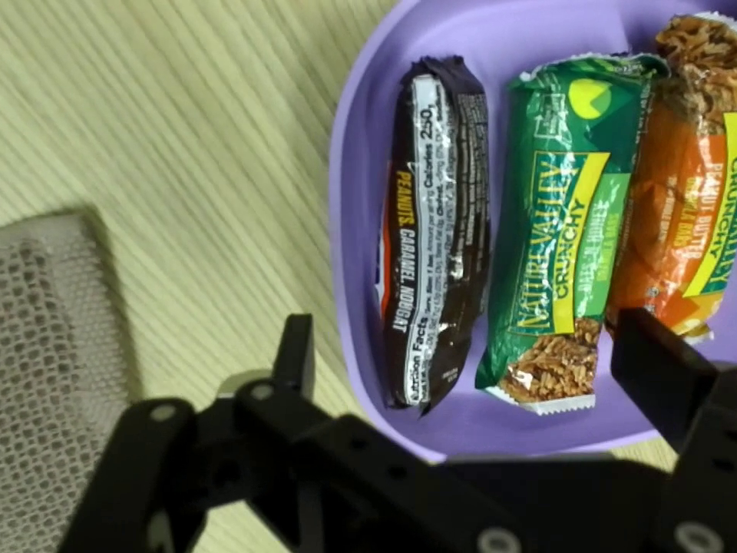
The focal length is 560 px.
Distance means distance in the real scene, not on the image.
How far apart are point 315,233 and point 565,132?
0.091 meters

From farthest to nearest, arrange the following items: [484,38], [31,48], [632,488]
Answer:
1. [484,38]
2. [31,48]
3. [632,488]

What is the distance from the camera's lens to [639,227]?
0.679 ft

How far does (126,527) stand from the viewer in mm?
78

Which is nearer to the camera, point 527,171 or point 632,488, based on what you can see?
point 632,488

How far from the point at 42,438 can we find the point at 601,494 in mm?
205

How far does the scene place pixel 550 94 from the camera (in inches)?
6.99

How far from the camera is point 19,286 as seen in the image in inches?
7.45

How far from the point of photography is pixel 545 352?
212mm

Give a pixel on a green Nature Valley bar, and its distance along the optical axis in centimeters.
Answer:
[556,238], 19.2 centimeters

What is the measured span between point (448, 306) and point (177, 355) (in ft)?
0.341

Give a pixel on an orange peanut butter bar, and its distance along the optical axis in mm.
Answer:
(684, 185), 194 mm

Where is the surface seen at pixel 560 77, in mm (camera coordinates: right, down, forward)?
(61, -63, 179)

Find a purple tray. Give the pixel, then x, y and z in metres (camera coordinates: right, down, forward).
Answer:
(354,339), at (-0.005, 0.022, 0.197)

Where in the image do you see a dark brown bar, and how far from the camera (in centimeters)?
(435, 230), 18.4 centimeters

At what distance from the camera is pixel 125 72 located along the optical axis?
17.3 cm

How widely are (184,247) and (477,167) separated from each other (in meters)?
0.104

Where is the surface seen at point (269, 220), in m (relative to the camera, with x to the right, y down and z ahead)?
(-0.035, -0.020, 0.199)

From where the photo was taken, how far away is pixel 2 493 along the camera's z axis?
21.7cm

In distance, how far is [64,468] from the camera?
0.215 m

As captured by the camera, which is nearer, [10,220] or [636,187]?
[10,220]
